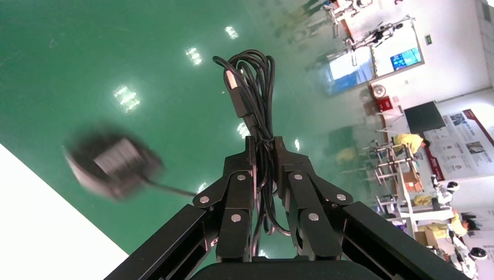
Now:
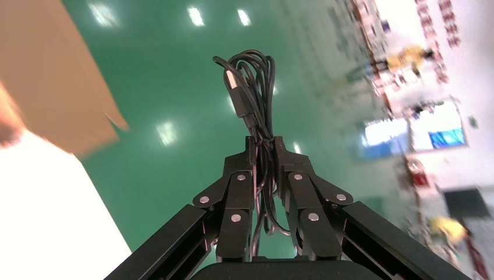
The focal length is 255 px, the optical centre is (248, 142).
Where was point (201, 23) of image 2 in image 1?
out of view
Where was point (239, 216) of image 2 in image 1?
on the gripper
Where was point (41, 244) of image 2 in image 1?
out of view
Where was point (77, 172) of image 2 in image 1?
out of view
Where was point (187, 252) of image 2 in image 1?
on the gripper
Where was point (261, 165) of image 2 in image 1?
moved
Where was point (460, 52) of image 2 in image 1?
out of view
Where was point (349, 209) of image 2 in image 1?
on the gripper
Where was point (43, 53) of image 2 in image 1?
out of view
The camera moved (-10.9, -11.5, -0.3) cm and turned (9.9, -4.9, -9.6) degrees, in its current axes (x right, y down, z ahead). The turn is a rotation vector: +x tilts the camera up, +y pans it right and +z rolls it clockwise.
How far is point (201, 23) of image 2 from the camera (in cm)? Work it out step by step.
Match in image 1: out of view, so can't triangulate
Depth by eye ~ 71.1 cm
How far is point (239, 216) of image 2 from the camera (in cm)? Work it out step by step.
Match in image 1: it moves with the camera, so can't triangulate
Depth by eye ~ 9.0 cm
